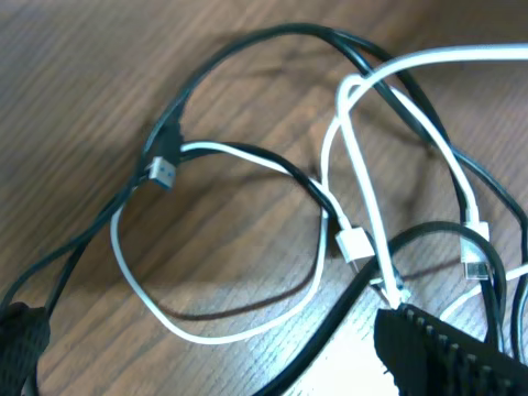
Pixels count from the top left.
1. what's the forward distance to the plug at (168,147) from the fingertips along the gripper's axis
Around 102 mm to go.
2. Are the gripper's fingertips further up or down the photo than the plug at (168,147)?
In the photo, the gripper's fingertips appear further down.
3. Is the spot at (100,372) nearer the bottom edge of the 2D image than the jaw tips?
Yes.
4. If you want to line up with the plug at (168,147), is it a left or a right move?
Confirmed: left.
